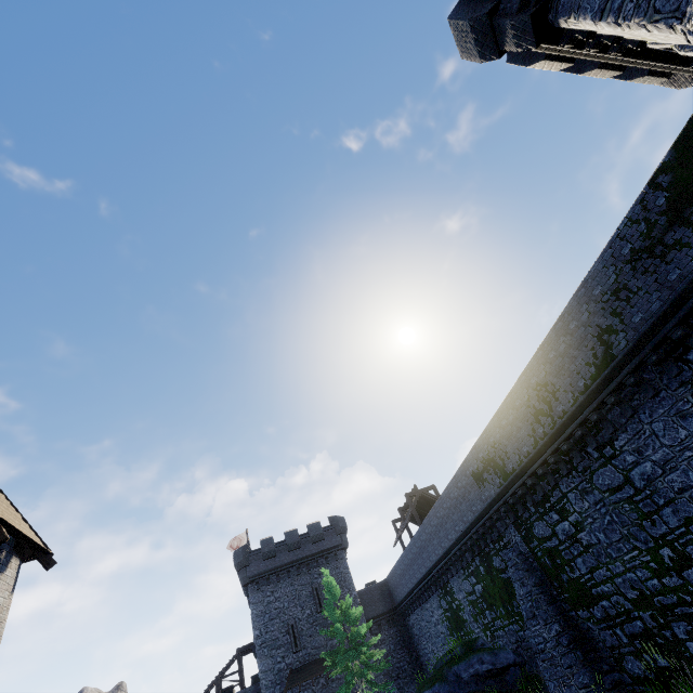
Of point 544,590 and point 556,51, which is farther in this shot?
point 544,590

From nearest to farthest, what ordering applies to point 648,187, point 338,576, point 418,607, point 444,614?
point 648,187, point 444,614, point 418,607, point 338,576

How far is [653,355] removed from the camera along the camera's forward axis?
411 inches

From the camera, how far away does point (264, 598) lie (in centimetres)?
3284

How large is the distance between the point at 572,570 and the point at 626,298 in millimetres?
11817

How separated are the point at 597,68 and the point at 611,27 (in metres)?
5.27

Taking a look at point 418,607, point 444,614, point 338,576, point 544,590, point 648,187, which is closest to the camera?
point 648,187

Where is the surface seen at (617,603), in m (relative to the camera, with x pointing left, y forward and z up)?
(-10.26, 13.11, -9.73)

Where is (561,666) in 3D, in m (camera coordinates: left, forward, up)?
(-8.90, 14.34, -13.25)

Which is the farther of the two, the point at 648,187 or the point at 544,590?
the point at 544,590

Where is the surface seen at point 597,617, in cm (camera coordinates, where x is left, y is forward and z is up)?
(-1015, 1403, -1098)

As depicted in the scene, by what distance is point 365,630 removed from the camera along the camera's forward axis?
24688 millimetres

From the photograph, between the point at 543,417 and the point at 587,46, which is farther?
the point at 543,417

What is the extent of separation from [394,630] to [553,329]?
118 ft

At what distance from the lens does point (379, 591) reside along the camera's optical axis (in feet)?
119

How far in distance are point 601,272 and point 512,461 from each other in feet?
30.9

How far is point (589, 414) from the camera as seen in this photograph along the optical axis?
496 inches

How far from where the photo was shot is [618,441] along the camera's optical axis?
478 inches

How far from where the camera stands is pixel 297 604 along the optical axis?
32750mm

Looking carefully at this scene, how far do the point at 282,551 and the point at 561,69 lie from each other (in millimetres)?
41327

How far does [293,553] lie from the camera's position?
3541 cm

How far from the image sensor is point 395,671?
1270 inches

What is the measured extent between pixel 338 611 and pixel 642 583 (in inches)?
850
